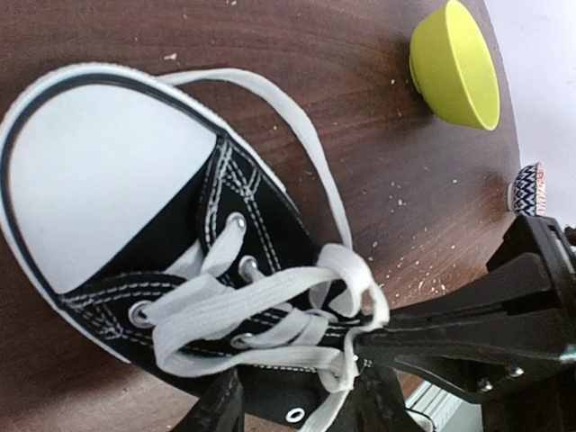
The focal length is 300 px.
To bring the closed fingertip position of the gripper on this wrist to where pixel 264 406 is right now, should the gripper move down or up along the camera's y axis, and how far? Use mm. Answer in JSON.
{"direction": "down", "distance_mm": 21}

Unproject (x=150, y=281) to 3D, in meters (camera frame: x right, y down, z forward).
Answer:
(-0.038, 0.015, 0.073)

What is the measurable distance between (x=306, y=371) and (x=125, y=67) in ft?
0.47

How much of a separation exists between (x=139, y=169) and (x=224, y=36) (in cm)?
9.0

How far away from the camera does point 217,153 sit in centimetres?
9.1

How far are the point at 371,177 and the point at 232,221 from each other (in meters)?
0.12

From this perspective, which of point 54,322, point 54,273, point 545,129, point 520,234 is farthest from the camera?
point 545,129

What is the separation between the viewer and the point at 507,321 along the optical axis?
3.26 inches

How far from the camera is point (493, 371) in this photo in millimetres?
97

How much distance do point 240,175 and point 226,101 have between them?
1.97 inches

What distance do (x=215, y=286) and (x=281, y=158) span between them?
81 millimetres

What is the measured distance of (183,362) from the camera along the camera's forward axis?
0.08 meters

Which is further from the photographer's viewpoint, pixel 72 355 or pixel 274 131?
pixel 274 131

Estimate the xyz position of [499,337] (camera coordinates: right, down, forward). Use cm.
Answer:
(6.8, 3.7, 8.1)

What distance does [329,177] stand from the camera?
6.48 inches

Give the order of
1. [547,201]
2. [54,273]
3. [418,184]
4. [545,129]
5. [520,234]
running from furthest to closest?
[547,201]
[545,129]
[418,184]
[520,234]
[54,273]

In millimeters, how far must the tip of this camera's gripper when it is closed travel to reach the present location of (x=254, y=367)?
20

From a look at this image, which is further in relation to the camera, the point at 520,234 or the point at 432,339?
the point at 520,234

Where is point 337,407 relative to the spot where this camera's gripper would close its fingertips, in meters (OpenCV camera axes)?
(0.017, 0.027, 0.023)

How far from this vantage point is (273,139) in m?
0.14

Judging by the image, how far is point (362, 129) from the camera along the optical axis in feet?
0.59

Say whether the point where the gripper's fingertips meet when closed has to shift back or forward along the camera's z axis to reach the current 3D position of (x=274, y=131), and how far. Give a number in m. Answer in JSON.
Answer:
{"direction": "forward", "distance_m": 0.050}

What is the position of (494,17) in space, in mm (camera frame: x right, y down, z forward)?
(407, -424, 427)

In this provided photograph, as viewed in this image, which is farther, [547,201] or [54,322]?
[547,201]

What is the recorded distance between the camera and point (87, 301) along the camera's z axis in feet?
0.22

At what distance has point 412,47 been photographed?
19.5 cm

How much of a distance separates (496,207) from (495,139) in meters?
0.10
